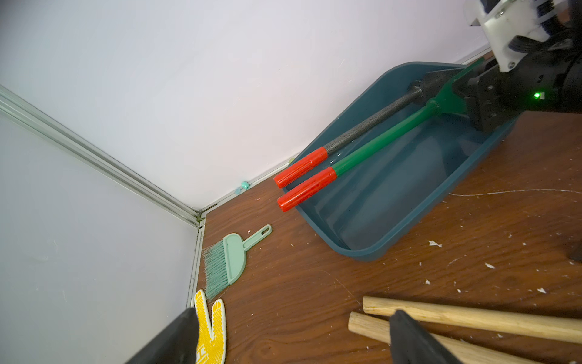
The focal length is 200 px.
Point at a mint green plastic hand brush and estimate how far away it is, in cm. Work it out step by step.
Pixel: (225, 255)
Endpoints: (205, 275), (271, 227)
Apparent size = √((271 - 205)² + (275 - 227)²) = 82 px
True size ≈ 18.7 cm
Distance from the camera = focal length × true size / apparent size = 200 × 18.7 / 82 = 45.6 cm
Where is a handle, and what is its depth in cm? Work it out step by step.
Pixel: (259, 235)
Endpoints: (243, 247), (271, 226)
Apparent size = √((271 - 243)² + (247 - 226)²) = 35 px
True size ≈ 7.7 cm
Distance from the camera = focal length × true size / apparent size = 200 × 7.7 / 35 = 44.0 cm
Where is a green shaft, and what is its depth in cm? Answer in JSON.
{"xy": [431, 109], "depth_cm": 34.0}
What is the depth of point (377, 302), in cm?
27.1
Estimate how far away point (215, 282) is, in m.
0.447
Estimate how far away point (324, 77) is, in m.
0.434
